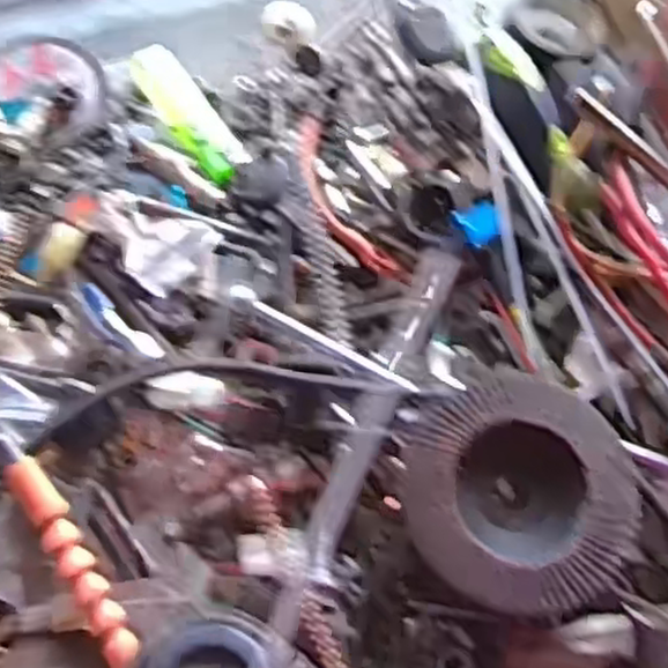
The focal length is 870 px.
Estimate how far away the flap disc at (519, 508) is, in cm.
36.9
